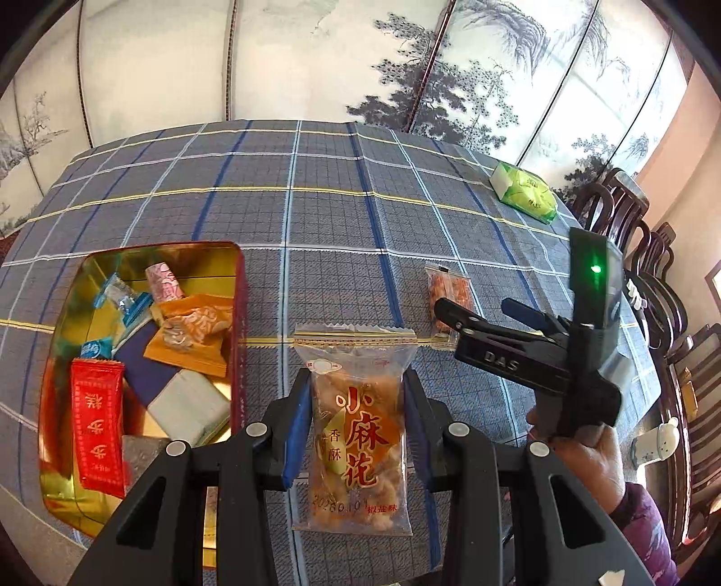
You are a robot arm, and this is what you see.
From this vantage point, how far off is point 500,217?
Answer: 41.9 cm from the camera.
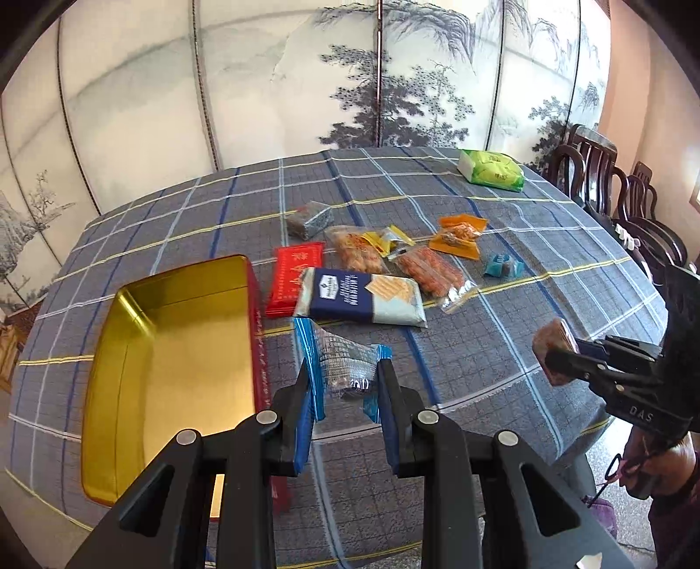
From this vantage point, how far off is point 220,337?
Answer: 25.2 cm from the camera.
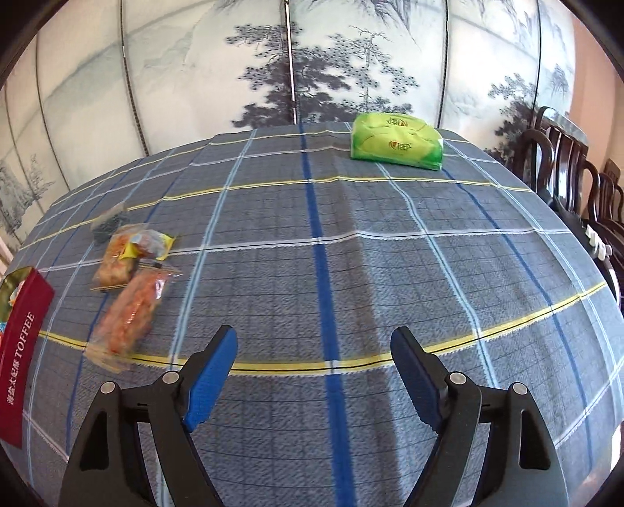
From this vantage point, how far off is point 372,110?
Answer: 59.7 cm from the camera.
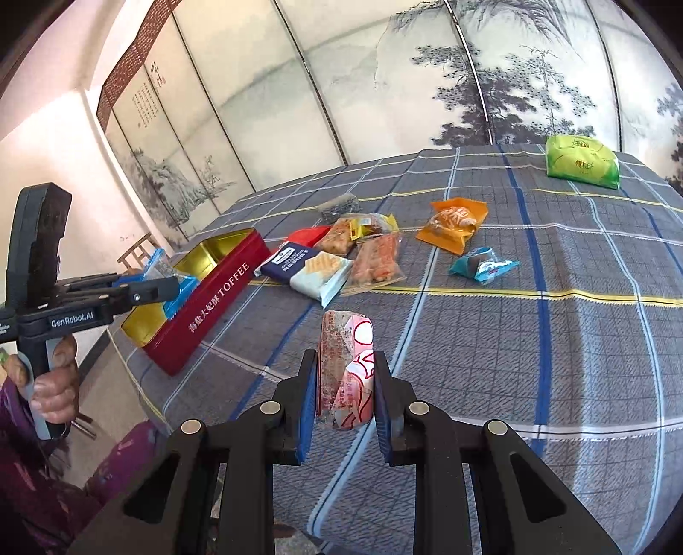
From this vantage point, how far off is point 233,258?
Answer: 32.5 cm from the camera.
